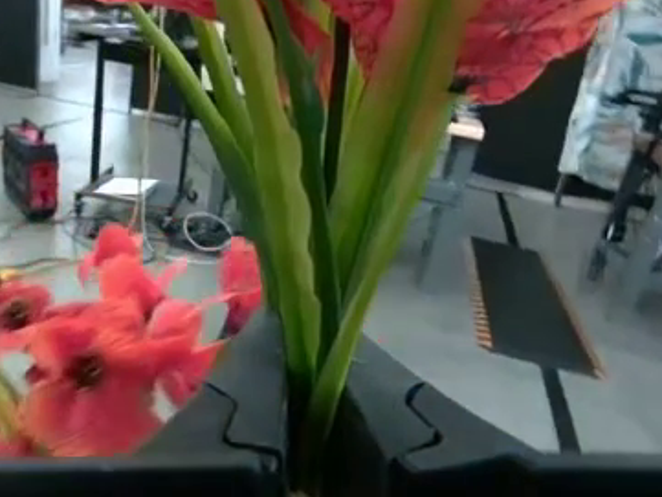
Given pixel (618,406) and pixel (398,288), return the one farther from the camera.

pixel (398,288)

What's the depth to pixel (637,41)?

12.4 feet

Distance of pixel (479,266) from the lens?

11.9 feet

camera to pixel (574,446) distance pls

7.2 feet

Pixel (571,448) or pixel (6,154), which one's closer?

pixel (571,448)

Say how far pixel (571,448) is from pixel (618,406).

2.0 feet

